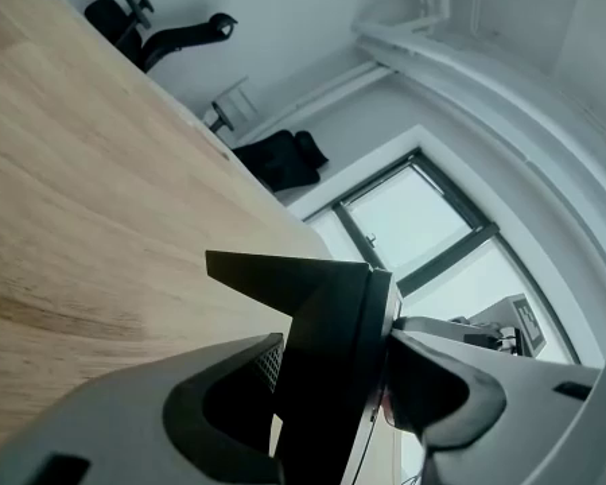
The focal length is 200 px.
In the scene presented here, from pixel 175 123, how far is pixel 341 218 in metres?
1.441

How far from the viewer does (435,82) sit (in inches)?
39.52

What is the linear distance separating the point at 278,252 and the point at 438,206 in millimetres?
1447

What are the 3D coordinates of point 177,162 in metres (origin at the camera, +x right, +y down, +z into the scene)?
(-0.171, -0.105, 0.245)

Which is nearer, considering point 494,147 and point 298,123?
point 494,147

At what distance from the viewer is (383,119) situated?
1.425 meters

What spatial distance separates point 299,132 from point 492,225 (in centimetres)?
156.2

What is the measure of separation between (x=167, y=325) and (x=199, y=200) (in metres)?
0.173

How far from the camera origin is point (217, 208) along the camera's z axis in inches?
11.19

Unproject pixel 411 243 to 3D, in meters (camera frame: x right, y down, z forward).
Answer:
(0.785, 0.010, 1.353)

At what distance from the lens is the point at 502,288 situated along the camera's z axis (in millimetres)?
975

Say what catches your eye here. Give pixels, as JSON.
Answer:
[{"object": "telephone", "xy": [326, 321]}]

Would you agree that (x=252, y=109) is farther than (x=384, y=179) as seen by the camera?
Yes

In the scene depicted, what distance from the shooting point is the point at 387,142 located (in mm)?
1340

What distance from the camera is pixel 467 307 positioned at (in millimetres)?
1068

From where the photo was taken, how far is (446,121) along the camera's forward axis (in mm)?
1172

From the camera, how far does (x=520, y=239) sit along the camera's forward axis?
84.8cm
